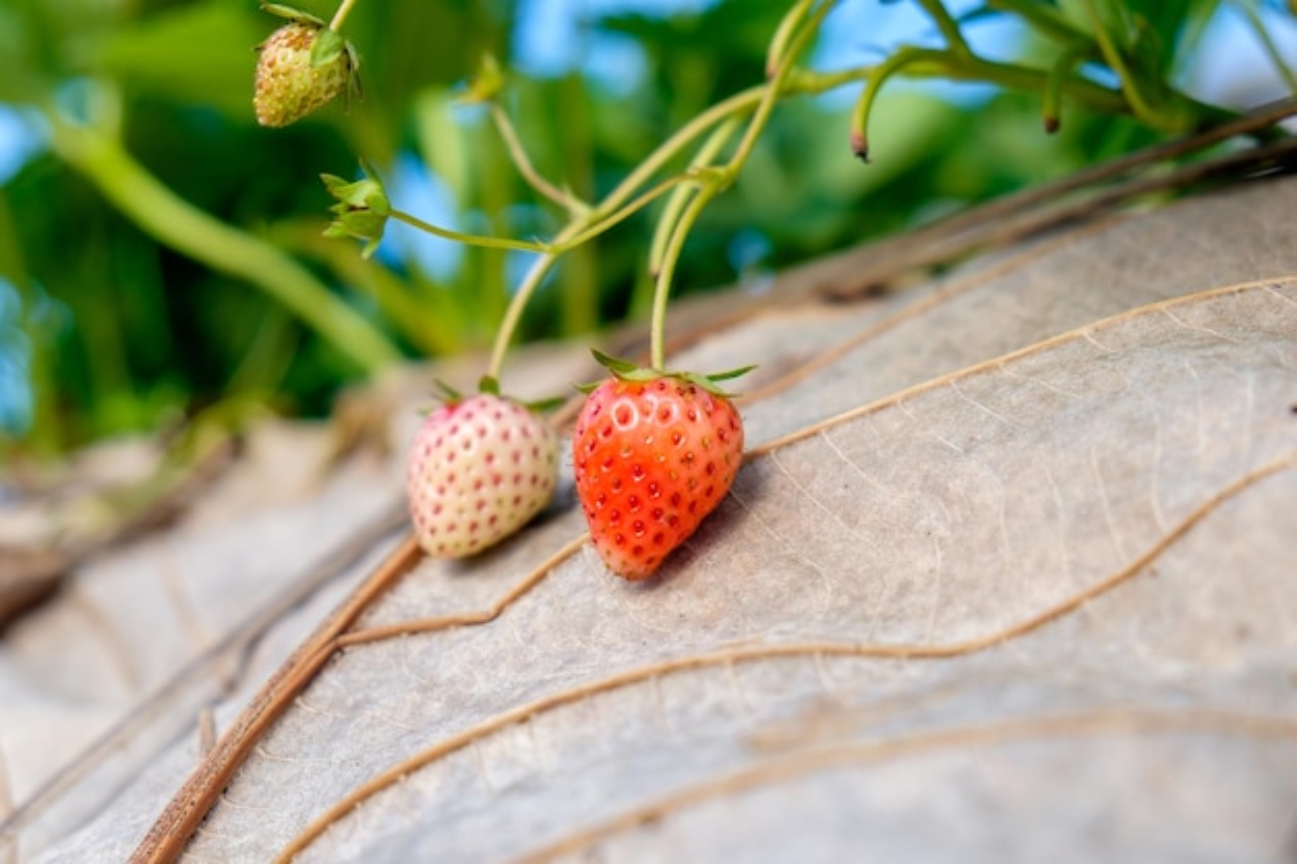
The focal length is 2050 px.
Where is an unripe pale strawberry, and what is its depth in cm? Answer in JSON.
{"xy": [479, 473], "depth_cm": 31.5}
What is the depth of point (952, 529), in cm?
26.5
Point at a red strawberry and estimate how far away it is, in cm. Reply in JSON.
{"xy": [653, 461], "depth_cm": 28.1}
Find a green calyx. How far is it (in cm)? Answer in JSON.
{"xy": [655, 373], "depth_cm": 28.7}
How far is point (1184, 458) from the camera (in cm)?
25.2
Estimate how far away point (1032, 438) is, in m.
0.27
